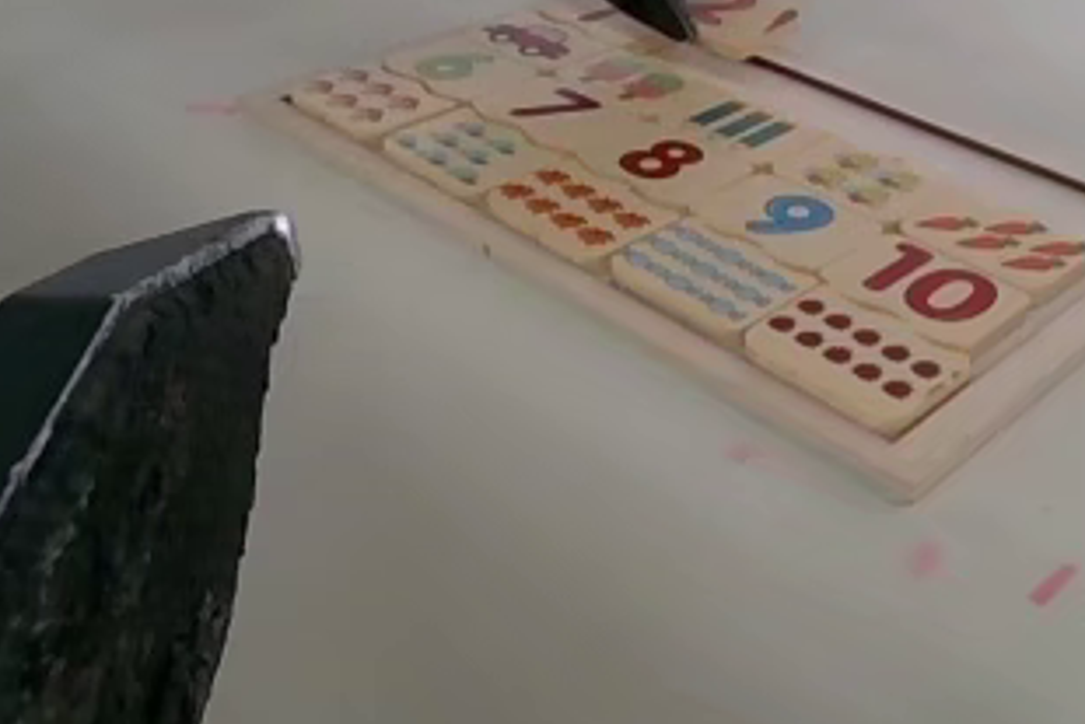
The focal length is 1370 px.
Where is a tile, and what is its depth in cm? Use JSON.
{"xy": [824, 344], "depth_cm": 25.7}
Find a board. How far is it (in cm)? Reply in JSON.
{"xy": [869, 274], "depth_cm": 27.9}
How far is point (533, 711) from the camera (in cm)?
18.5
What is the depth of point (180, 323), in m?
0.082
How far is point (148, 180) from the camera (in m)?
0.313
